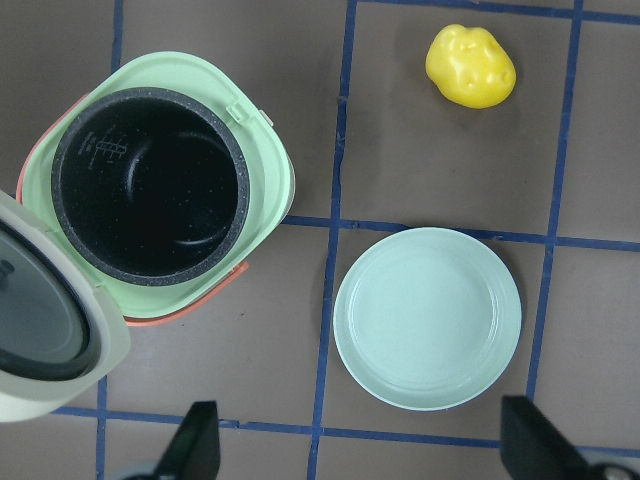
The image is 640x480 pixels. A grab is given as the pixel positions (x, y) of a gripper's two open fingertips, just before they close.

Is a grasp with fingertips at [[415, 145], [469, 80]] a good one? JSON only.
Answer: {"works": false, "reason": "finger_hits_object"}

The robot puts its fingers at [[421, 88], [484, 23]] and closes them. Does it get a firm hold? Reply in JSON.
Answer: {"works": true}

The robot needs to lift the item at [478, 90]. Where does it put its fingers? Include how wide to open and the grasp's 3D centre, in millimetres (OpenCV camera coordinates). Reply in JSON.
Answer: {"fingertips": [[451, 115], [507, 51]], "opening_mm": 85, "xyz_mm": [157, -157, 473]}

